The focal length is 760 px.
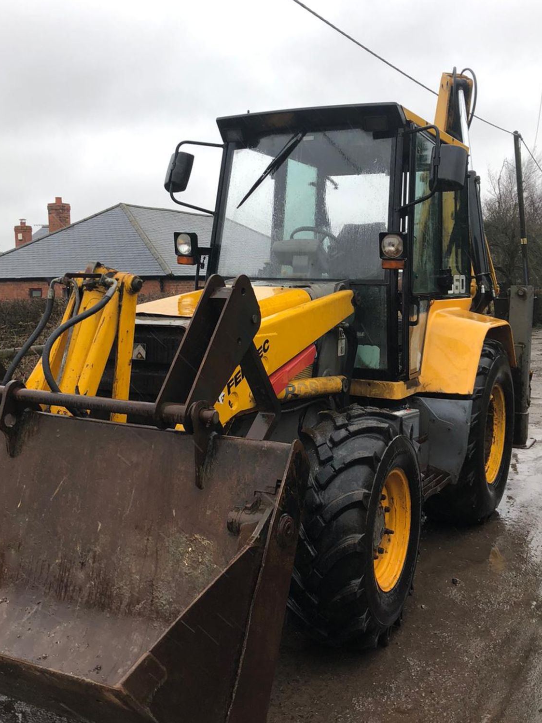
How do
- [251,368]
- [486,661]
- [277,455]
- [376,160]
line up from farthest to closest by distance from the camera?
[376,160], [486,661], [251,368], [277,455]

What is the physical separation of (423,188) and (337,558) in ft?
7.70

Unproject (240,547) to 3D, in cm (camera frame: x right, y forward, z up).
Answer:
(-10, 242, -59)

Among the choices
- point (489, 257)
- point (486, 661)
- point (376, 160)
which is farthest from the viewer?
point (489, 257)

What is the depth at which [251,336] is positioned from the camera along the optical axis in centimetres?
284

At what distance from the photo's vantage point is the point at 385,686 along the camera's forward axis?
133 inches

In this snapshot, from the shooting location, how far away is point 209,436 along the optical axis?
8.60ft

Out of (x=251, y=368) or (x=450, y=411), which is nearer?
(x=251, y=368)

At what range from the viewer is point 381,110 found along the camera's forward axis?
4.23m

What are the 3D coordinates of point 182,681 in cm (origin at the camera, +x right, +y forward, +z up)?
(-25, 217, -91)

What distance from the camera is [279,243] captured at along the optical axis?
4.57m

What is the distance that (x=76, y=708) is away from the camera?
2.28 meters

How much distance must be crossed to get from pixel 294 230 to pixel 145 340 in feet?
4.24

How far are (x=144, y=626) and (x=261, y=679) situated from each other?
46 cm

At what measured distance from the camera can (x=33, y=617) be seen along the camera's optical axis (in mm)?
2712

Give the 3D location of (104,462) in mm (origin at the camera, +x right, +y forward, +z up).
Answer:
(-617, 2818, -372)

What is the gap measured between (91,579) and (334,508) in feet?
3.53

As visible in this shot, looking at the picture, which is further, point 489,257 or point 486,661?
point 489,257

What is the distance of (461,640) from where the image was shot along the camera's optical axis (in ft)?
12.4

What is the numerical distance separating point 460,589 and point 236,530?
2.40 m

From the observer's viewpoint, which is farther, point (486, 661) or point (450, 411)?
point (450, 411)

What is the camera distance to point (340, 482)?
334 cm

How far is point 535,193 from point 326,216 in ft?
106
